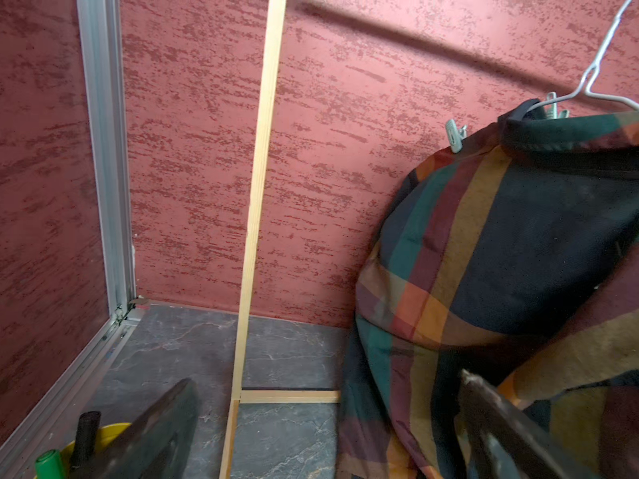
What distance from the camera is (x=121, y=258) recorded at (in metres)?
0.498

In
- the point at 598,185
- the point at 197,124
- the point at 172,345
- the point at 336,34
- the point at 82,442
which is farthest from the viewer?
the point at 172,345

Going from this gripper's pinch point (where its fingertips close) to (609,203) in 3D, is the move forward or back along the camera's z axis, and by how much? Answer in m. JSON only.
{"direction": "forward", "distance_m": 0.086}

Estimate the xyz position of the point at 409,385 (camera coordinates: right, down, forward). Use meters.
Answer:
(0.131, 0.197, 0.383)

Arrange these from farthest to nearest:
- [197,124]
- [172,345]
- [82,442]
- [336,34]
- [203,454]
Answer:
1. [172,345]
2. [197,124]
3. [336,34]
4. [203,454]
5. [82,442]

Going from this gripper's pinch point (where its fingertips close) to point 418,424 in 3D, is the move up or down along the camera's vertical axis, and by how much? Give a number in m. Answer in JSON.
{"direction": "down", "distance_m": 0.187}

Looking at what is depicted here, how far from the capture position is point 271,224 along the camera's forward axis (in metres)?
0.512

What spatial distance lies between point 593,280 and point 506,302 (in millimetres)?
72

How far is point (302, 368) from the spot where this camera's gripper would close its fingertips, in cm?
44.4

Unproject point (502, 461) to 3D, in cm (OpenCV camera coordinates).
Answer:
(5.4, 6.1, 7.8)

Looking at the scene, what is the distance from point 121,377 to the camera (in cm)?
41.3

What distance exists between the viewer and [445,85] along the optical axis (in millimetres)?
414

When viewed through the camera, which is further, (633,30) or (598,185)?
(633,30)

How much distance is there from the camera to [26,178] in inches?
12.55

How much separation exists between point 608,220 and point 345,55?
1.186 ft

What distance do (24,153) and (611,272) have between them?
548 millimetres

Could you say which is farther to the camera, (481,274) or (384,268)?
(384,268)

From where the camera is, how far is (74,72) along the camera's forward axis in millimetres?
355

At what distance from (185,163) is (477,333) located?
0.484 m

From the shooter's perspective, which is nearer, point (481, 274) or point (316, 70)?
point (481, 274)

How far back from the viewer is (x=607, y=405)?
187 millimetres

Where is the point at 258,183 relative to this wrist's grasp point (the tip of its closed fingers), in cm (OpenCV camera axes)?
(-6.1, -10.0, 16.3)

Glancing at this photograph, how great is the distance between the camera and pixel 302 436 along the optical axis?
406 mm

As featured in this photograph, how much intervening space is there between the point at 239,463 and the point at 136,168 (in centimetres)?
44.4

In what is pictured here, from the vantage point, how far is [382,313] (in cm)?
40.2

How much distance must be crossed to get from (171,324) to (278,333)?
20.0cm

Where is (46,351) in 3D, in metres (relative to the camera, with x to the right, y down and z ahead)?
(-0.387, 0.150, 0.399)
